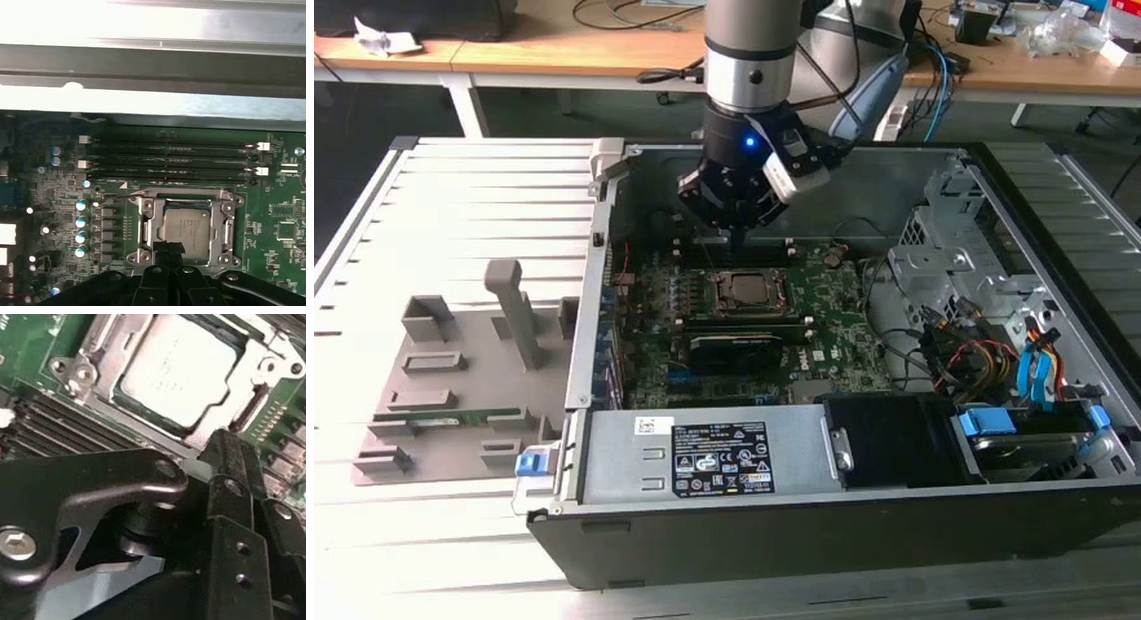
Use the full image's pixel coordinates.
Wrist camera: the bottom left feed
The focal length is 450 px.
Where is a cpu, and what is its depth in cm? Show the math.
Position in the image: (176, 366)
Edge pixels: (140, 348), (223, 395)
Apparent span = √((223 - 140)² + (395 - 348)²) = 95 px
Real span ≈ 4.3 cm
Distance from the camera = focal length × real span / apparent span = 450 × 4.3 / 95 = 20.4 cm
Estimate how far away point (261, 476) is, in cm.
14.1
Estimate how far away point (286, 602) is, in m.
0.095
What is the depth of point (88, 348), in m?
0.201
